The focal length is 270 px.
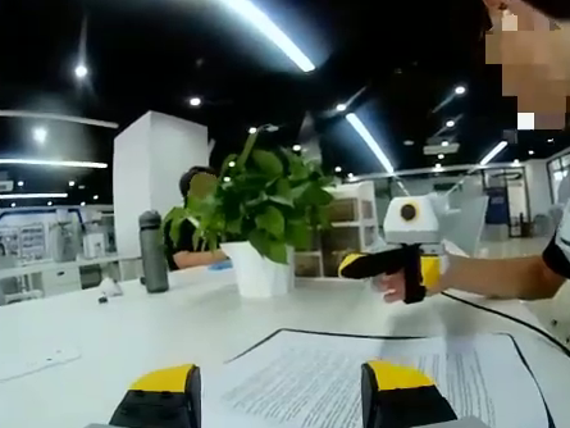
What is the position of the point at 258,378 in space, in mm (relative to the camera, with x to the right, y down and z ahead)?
(-25, 159, 228)

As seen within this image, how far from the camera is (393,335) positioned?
0.299m

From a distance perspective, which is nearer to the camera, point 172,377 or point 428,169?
point 172,377

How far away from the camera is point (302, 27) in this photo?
2.276 meters

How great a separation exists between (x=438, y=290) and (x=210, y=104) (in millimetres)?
3870

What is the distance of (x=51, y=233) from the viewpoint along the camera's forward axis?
2206 millimetres

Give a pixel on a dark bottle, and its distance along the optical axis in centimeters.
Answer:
(154, 251), 68.9 centimeters

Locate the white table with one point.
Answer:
(50, 351)

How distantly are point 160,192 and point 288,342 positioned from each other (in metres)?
3.161

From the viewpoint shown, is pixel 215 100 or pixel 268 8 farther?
pixel 215 100

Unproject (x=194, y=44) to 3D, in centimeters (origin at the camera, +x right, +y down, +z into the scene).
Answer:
(-92.9, -182.1, 235.0)

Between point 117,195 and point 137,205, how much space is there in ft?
1.998

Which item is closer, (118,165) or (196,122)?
(118,165)

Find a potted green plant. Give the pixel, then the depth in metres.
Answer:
[261, 217], 0.499 metres

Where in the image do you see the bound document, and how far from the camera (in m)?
[306,379], 0.221 m

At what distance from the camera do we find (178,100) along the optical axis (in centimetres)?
331.0

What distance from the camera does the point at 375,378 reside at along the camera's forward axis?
0.286ft

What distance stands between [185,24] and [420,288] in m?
2.835

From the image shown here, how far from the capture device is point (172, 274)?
99.7 centimetres

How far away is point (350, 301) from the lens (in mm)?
478

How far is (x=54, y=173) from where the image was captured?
4.077m
